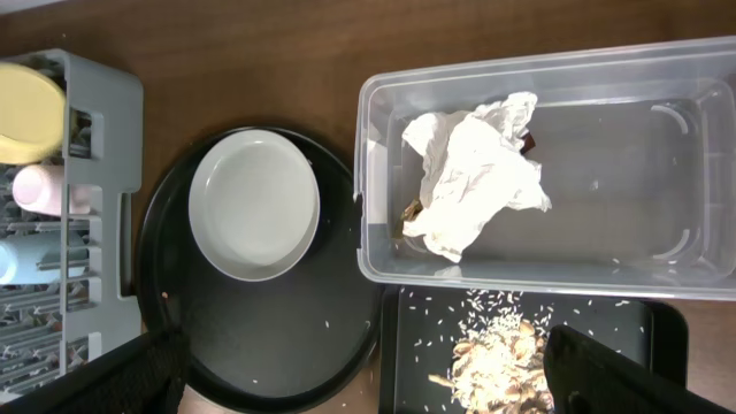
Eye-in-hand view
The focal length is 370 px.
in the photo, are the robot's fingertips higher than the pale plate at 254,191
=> No.
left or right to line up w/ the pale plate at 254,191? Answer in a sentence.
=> Horizontally, the pale plate at 254,191 is offset from the gripper to the left.
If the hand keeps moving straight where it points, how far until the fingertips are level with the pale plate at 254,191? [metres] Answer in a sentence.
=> Only counting the approach direction, the pale plate at 254,191 is forward of the fingertip plane by 0.374 m.
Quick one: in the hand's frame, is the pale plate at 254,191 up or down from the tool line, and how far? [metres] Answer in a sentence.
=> The up/down offset of the pale plate at 254,191 from the tool axis, in the gripper frame, is 0.112 m down.
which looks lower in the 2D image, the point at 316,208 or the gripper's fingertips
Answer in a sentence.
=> The gripper's fingertips are lower in the 2D image.
